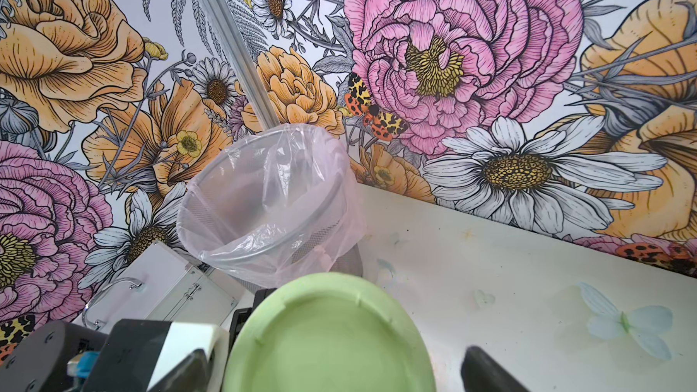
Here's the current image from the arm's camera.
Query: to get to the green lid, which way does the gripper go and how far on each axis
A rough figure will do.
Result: 0 cm left / 1 cm down / 0 cm forward
